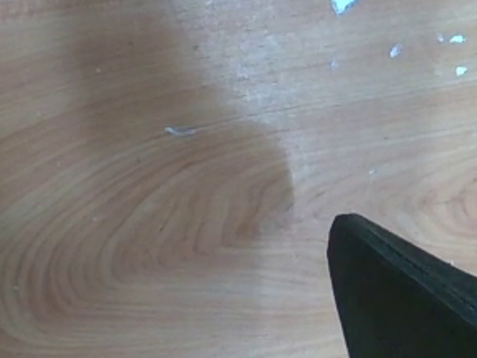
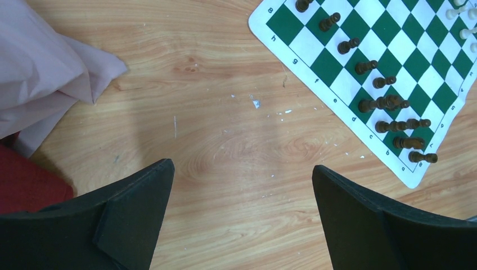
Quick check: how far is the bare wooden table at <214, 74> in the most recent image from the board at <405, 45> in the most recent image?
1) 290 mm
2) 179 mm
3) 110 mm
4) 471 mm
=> 1) 290 mm
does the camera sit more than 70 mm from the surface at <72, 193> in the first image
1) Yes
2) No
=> 1) Yes
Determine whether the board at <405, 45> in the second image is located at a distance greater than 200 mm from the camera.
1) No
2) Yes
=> 2) Yes
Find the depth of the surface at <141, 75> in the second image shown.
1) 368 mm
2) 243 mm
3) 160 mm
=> 2) 243 mm
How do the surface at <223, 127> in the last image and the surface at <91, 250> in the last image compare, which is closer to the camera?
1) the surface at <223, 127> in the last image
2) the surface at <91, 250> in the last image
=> 2) the surface at <91, 250> in the last image
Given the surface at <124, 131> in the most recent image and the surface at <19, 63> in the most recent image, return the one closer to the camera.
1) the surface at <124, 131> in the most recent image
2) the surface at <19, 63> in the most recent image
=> 2) the surface at <19, 63> in the most recent image
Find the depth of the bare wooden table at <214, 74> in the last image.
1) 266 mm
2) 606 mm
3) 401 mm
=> 1) 266 mm
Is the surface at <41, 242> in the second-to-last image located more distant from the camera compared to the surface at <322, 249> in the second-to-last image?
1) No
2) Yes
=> 1) No
